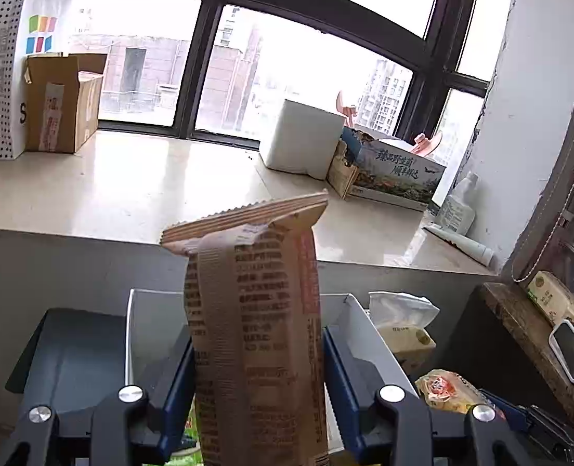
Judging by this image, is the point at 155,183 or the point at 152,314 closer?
the point at 152,314

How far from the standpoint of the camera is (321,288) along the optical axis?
19.44 inches

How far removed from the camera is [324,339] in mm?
109

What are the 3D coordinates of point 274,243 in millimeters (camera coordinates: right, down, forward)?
(-4, 3, 100)

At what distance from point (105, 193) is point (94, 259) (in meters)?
0.14

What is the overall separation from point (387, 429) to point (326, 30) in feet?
3.18

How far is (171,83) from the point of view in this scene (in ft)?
2.55

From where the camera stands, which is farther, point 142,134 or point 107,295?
point 142,134

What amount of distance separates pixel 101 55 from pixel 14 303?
2.131 feet

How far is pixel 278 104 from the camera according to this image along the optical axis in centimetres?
72.6

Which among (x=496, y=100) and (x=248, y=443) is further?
(x=496, y=100)

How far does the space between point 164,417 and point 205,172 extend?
621mm

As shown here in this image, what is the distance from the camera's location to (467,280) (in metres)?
0.62

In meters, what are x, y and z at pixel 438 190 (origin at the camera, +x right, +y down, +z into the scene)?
(0.489, -0.139, 0.943)

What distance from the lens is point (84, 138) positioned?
61.6cm

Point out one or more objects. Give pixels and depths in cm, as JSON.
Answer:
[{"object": "long brown-pink snack packet", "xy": [263, 358], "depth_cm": 9.5}]

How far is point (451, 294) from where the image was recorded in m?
0.63

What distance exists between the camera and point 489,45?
739mm
